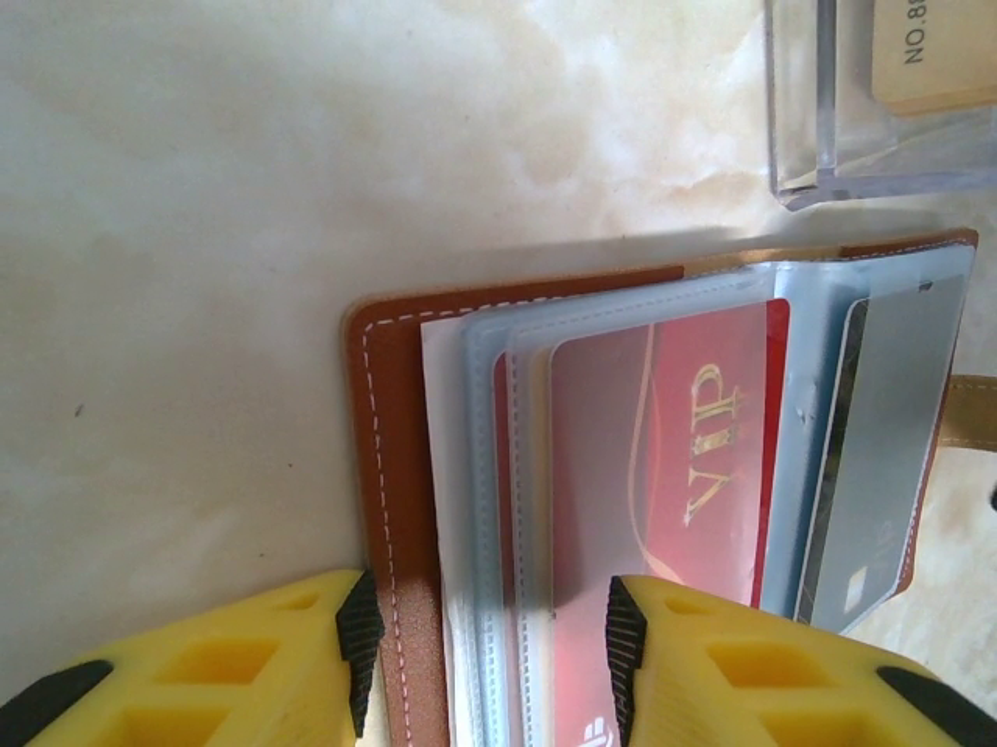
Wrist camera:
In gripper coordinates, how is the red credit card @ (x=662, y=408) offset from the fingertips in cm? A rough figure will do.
3 centimeters right, then 2 centimeters up, then 2 centimeters forward
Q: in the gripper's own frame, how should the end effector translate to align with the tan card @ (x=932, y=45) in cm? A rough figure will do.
8 centimeters right, then 8 centimeters up
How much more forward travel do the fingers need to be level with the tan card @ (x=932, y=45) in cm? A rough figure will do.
about 5 centimeters
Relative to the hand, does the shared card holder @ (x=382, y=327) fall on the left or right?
left
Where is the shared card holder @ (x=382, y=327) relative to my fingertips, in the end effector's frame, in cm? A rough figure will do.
1 centimeter left, then 4 centimeters up, then 1 centimeter forward
